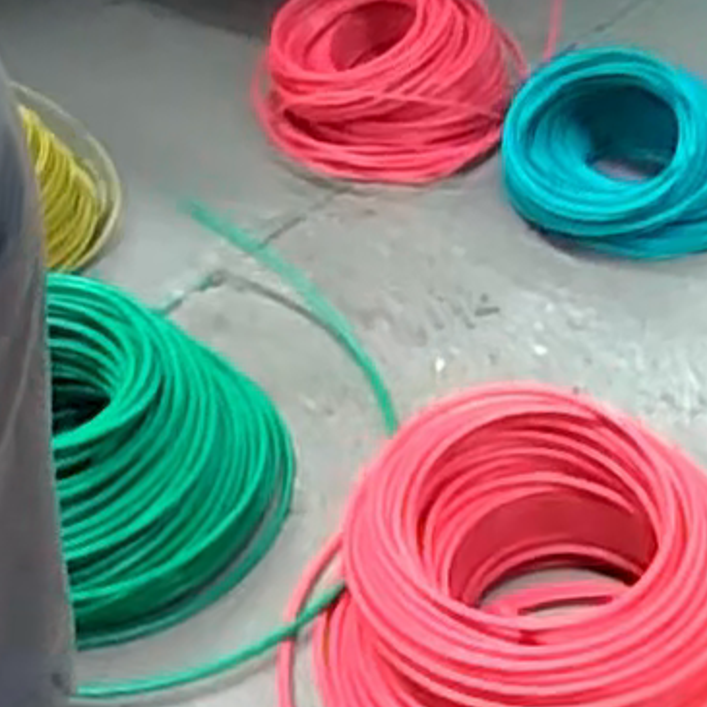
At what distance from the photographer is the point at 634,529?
0.829 m

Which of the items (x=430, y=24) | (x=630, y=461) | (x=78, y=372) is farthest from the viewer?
(x=430, y=24)

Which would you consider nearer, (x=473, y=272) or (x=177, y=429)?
(x=177, y=429)

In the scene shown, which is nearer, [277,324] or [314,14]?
[277,324]

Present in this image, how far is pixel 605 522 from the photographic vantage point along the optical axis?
831 millimetres

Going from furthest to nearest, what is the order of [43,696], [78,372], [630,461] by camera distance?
[78,372]
[630,461]
[43,696]

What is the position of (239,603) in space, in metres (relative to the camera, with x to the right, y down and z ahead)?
(-0.070, 0.153, 0.844)

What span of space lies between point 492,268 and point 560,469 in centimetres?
28.0

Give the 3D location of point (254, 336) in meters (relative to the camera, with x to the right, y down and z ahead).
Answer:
(-0.076, -0.014, 1.047)

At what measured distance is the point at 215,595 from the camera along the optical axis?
0.854 m

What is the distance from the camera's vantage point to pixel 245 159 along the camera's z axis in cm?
120.7

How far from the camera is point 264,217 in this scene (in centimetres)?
115.7

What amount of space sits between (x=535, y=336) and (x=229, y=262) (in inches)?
9.69

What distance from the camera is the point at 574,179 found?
1.105m

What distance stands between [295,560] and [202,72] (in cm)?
61.8

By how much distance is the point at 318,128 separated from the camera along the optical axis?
1.172m

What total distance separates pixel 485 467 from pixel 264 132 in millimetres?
494

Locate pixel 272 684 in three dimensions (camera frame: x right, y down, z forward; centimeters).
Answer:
(-4.8, 19.4, 81.0)

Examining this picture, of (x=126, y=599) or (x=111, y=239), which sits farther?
(x=111, y=239)

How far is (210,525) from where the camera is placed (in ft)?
2.785

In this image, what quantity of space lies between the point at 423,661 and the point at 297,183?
0.562 metres

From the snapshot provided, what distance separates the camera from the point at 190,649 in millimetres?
818

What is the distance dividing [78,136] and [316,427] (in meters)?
0.333
